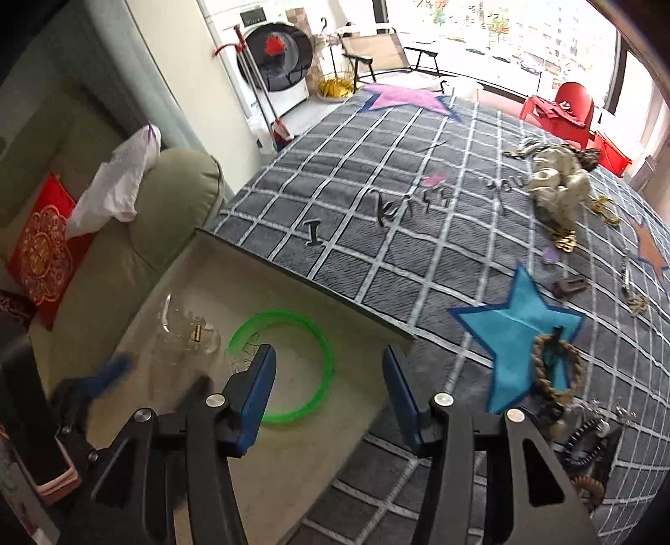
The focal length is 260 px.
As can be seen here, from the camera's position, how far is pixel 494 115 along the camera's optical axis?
0.29m

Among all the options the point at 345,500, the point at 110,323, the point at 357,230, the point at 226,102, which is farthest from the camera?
the point at 226,102

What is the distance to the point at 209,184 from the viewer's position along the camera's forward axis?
0.43 metres

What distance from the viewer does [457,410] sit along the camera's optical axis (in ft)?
0.23

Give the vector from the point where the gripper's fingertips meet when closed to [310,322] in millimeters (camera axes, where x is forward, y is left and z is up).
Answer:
(43, 12, 12)

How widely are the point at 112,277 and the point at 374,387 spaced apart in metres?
0.53

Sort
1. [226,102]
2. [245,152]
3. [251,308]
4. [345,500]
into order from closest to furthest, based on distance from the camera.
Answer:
[345,500] < [251,308] < [226,102] < [245,152]

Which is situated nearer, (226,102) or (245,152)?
(226,102)

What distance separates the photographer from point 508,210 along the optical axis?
201mm

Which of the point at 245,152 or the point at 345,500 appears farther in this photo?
the point at 245,152

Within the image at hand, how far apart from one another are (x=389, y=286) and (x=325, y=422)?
10.7 centimetres

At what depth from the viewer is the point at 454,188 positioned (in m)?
0.22

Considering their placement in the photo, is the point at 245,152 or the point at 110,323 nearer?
the point at 110,323

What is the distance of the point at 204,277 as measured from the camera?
21.7 cm

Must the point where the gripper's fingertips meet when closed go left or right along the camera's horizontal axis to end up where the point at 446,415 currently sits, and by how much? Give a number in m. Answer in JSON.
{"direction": "right", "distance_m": 0.036}

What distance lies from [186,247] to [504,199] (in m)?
0.32

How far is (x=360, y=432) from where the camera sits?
0.470ft

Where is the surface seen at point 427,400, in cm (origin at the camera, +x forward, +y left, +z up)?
(7.5, -3.3, -3.8)

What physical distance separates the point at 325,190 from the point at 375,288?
11.9cm

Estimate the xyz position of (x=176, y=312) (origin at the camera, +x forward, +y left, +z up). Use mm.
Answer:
(190, 128, -22)

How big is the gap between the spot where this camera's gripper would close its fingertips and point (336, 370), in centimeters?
3.8

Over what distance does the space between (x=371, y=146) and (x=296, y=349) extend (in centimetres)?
24.5

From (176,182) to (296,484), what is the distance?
0.51m

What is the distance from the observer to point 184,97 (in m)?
0.61

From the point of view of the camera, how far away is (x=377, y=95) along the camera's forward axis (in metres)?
0.35

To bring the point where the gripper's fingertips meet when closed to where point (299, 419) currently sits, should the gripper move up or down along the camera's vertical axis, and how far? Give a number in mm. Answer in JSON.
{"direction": "down", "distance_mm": 50}

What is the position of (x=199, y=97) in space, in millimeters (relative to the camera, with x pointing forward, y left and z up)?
(675, 473, 698)
